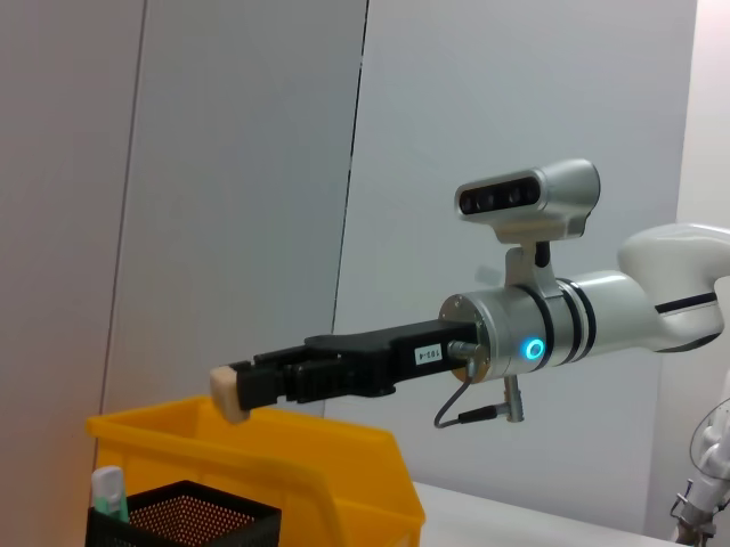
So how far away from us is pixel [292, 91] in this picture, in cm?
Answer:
Its depth is about 77.3 cm.
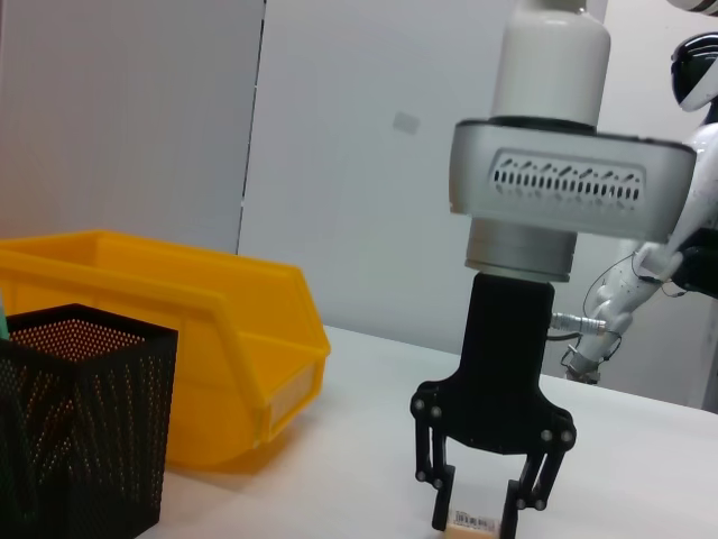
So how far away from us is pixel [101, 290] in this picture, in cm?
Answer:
Its depth is about 43.2 cm.
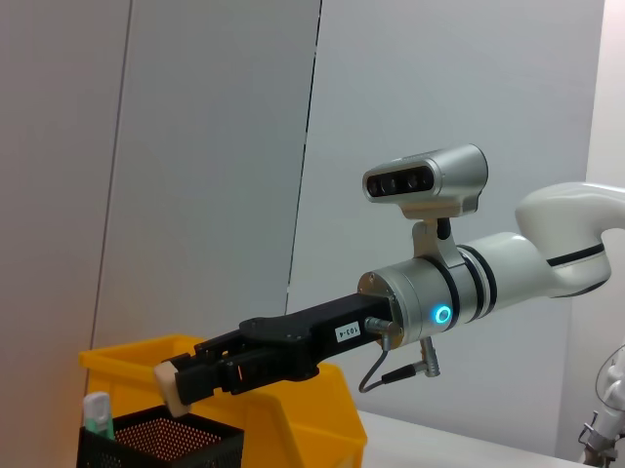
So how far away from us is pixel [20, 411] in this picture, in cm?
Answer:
Its depth is about 49.6 cm.
